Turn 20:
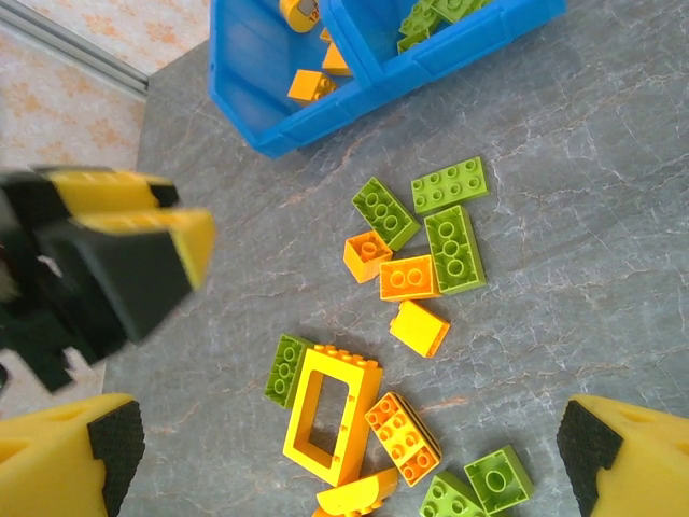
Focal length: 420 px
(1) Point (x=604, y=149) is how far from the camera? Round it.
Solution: 12 inches
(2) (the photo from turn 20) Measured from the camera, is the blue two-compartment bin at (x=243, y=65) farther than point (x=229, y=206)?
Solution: no
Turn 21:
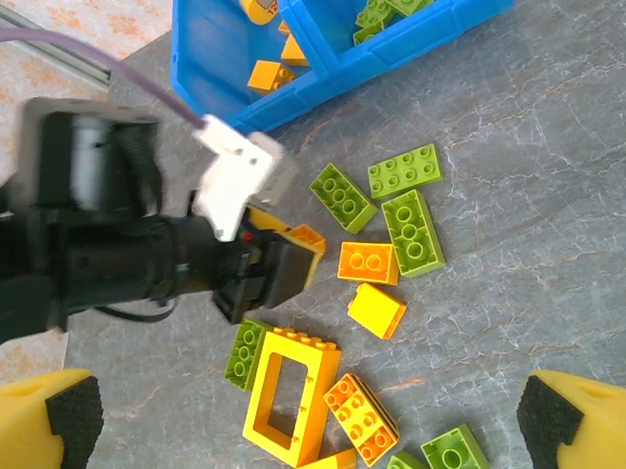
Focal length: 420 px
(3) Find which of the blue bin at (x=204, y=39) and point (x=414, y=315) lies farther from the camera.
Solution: the blue bin at (x=204, y=39)
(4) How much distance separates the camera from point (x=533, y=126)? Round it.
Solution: 13 inches
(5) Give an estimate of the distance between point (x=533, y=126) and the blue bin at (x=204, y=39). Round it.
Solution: 14 inches
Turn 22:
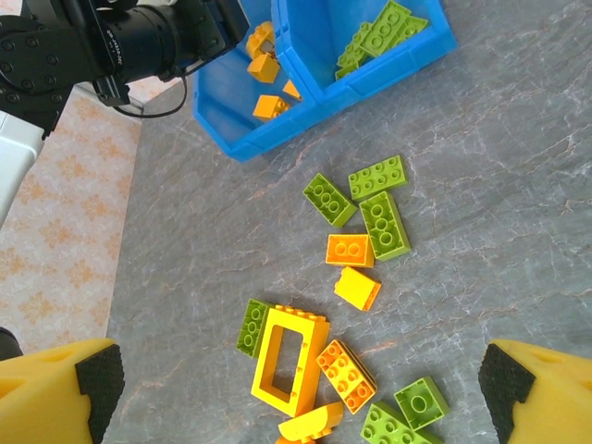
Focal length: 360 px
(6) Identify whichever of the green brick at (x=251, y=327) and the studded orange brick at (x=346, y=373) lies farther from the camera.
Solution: the green brick
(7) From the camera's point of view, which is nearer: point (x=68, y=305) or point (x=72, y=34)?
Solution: point (x=72, y=34)
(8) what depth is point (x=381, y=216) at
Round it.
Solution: 15 inches
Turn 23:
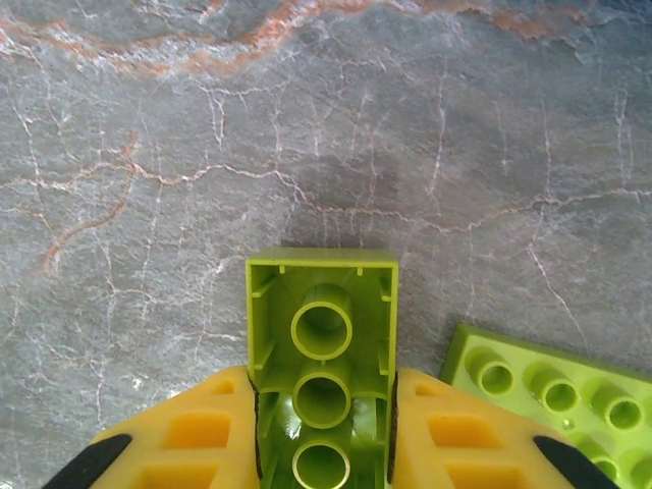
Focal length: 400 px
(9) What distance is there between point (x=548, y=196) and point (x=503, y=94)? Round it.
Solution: 1 inch
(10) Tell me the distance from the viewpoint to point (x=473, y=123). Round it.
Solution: 4 inches
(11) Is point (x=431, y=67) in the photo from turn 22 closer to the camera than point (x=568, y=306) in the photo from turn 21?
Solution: no
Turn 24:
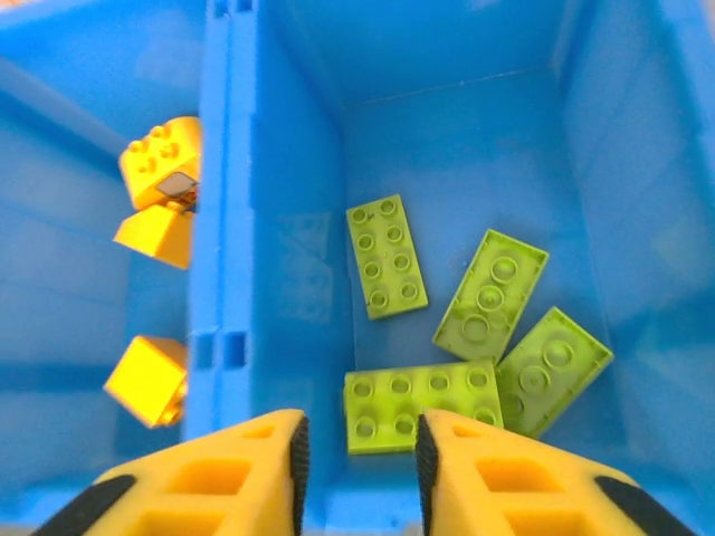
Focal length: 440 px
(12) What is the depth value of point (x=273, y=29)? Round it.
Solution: 7 inches
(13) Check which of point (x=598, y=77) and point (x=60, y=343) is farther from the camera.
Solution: point (x=60, y=343)
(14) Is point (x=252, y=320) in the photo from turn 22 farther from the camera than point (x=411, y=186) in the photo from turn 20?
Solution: yes
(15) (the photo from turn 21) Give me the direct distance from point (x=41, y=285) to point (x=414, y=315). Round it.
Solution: 10 inches
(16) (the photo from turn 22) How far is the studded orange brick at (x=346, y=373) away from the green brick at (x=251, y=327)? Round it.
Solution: 5 inches
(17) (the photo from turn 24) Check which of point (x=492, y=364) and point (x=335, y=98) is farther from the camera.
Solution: point (x=335, y=98)
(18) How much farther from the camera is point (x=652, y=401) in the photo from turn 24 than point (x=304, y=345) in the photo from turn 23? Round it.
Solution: 3 inches
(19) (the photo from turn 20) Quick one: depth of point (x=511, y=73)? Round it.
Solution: 14 inches
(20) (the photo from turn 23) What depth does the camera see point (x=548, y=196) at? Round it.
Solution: 4 inches
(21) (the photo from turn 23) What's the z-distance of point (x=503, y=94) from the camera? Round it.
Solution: 4 inches
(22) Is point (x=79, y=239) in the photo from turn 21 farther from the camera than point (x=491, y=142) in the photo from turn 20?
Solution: no
